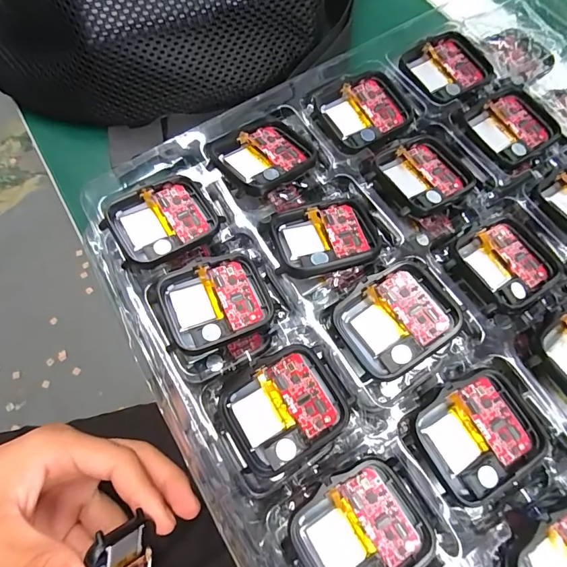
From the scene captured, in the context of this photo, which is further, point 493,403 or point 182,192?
point 182,192

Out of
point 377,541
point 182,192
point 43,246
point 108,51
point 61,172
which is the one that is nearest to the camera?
point 377,541

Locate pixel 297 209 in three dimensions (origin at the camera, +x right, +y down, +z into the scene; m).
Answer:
(0.007, -0.034, 0.185)

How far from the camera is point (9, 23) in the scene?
0.778 ft

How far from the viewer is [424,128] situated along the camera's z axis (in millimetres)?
197

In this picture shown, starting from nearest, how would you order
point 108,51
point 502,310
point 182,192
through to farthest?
point 502,310 < point 182,192 < point 108,51

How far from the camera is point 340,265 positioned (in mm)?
165

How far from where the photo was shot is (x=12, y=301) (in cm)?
96.3

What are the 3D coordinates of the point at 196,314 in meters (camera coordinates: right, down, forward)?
(-0.036, 0.013, 0.168)

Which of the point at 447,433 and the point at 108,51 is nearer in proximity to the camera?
the point at 447,433

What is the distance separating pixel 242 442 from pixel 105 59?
22.1cm

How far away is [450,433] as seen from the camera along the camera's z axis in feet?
0.493

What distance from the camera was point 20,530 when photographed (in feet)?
0.618

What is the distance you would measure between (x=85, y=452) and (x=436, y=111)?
10.09 inches

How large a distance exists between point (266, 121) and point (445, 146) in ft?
0.294

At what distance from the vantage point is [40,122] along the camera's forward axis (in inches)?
10.46

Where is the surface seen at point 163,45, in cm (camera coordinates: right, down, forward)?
(-7.0, -13.8, 23.2)

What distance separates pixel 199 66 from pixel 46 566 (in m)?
0.271

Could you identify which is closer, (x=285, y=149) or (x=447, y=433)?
(x=447, y=433)

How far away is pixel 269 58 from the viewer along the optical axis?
0.848 feet

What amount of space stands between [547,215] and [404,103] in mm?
88

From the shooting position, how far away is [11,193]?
41.91 inches

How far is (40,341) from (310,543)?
3.225 ft
